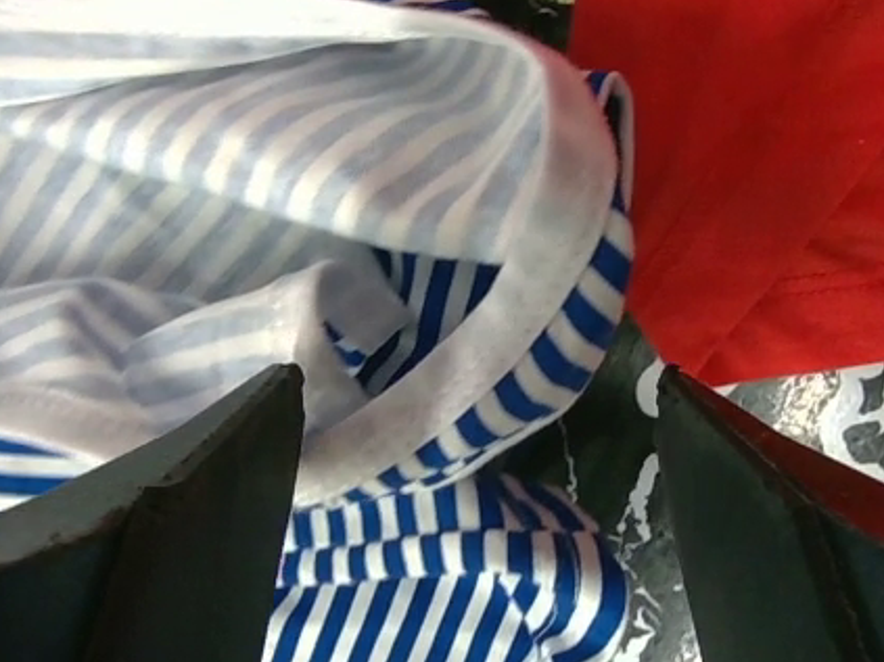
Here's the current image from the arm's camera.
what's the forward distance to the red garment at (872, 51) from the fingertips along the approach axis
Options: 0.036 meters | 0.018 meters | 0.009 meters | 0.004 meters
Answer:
0.036 meters
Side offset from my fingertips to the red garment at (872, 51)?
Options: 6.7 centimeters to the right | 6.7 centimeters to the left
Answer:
6.7 centimeters to the right
